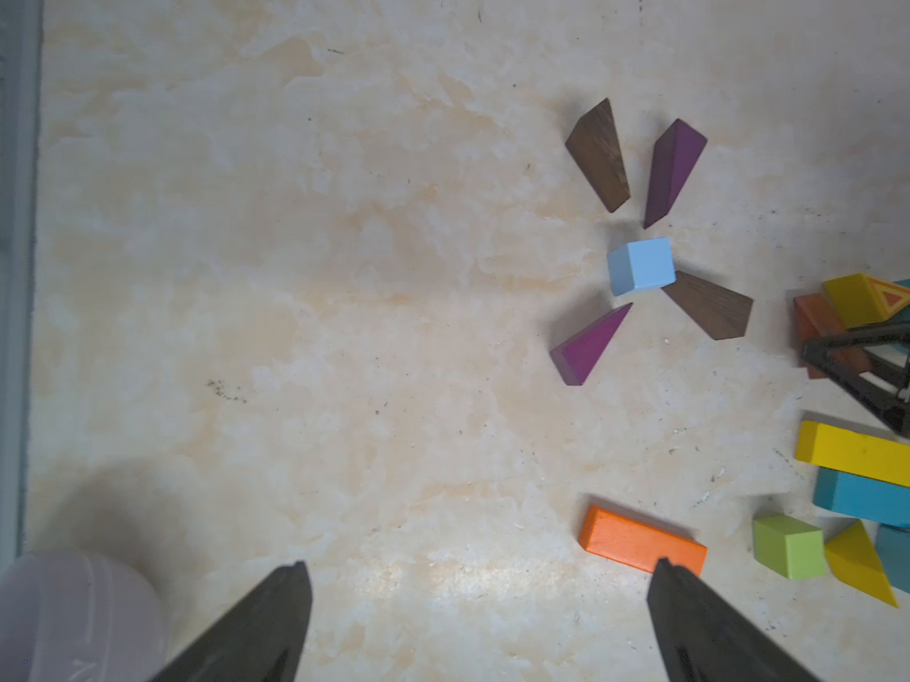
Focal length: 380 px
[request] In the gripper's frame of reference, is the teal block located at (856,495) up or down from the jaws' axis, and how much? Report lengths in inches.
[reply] down 4.8 inches
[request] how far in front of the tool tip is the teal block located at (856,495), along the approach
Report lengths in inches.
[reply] 5.8 inches
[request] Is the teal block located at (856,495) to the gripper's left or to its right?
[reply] right
